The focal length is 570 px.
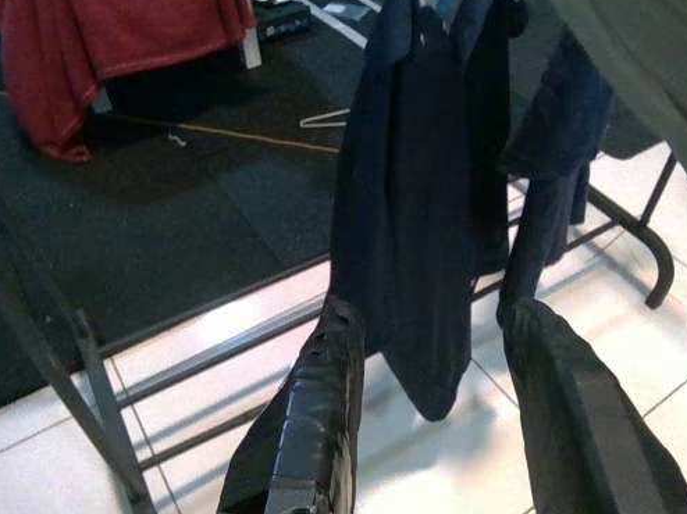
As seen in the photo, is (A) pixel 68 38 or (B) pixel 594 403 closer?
(B) pixel 594 403

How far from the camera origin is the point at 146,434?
848 mm

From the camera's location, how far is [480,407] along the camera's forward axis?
33.79 inches

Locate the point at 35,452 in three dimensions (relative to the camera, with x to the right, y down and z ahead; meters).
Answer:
(-0.451, 0.287, 0.843)

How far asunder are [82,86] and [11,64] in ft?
0.485

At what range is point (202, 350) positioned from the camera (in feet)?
3.115

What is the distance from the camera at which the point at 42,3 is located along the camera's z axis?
1136mm

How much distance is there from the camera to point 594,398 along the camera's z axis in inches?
2.79

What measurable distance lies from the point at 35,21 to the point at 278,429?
1.349 metres

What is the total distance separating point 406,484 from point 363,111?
55.2 cm

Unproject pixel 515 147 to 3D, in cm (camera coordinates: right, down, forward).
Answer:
(16.2, -10.3, 52.3)

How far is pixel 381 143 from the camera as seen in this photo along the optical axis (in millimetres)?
456

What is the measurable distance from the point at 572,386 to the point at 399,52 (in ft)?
1.290

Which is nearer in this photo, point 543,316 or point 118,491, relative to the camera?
point 543,316

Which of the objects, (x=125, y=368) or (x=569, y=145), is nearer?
(x=569, y=145)

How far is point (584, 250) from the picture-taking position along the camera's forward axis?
1088 mm

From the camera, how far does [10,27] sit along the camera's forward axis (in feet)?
3.864

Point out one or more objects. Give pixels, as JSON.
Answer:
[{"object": "hanging navy jacket", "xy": [423, 174]}]
